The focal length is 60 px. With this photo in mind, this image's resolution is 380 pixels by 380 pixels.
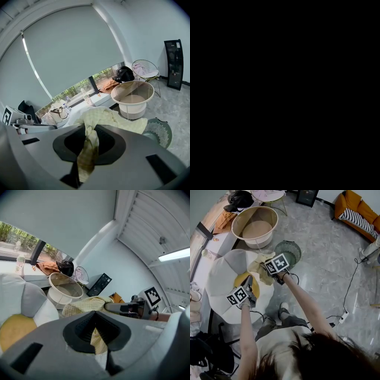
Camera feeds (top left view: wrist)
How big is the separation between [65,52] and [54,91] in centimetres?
73.0

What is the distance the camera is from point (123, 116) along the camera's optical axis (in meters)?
0.861

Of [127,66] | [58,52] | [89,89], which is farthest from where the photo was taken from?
[89,89]

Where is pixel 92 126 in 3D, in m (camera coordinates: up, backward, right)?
(-0.054, -0.089, -0.004)

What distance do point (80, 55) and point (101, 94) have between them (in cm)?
82.8

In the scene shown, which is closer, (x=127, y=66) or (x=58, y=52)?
(x=58, y=52)

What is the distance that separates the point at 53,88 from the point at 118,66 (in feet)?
5.469

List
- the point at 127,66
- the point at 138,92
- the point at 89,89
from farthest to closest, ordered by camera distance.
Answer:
1. the point at 89,89
2. the point at 127,66
3. the point at 138,92

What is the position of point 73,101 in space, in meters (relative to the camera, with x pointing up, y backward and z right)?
(-0.158, -1.272, -0.521)

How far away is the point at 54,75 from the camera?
0.796 metres

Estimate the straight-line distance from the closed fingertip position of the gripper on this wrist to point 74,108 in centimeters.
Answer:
107.5

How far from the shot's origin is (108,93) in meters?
1.036

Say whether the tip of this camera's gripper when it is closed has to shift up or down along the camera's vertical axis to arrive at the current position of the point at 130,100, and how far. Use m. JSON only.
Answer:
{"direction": "down", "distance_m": 0.043}

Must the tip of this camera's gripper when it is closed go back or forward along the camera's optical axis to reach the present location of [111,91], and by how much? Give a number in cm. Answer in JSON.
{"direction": "forward", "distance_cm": 90.6}

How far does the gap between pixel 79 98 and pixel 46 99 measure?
716 millimetres

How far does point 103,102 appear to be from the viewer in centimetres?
103.6

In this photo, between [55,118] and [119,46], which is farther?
[119,46]

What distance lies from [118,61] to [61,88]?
1330mm

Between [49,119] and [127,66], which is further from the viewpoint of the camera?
[127,66]

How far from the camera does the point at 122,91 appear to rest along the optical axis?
1.064 m

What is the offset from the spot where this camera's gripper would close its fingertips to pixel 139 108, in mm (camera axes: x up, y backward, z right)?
(-143, -575, 659)

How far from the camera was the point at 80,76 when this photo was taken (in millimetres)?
955

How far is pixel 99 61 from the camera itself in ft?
3.216

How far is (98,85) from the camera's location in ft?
4.414

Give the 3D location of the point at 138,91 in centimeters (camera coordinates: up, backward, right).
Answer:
(7.2, -90.8, 80.4)

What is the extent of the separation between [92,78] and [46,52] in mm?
982

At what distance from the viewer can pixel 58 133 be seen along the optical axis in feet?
0.183
